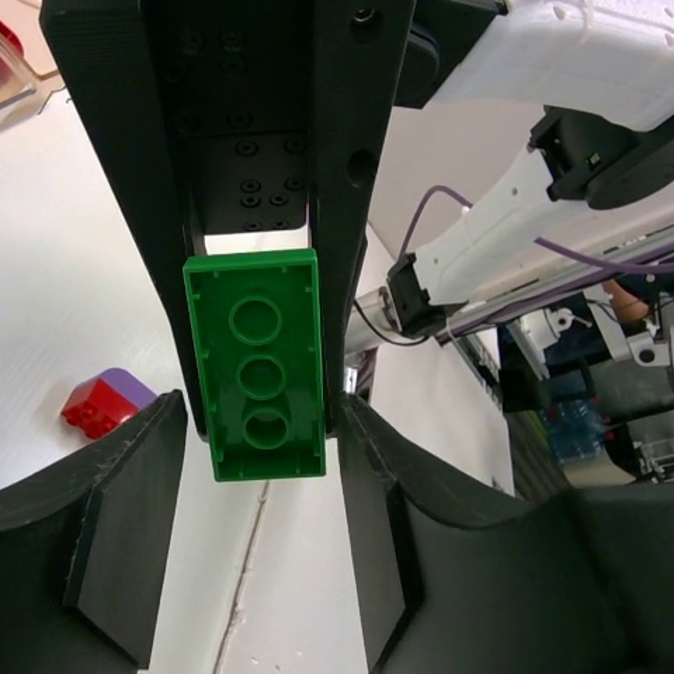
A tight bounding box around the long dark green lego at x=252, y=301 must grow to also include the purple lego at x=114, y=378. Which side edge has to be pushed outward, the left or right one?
left
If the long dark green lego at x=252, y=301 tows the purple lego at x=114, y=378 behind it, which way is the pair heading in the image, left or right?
right
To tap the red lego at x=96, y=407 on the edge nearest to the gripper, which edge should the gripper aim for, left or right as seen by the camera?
right
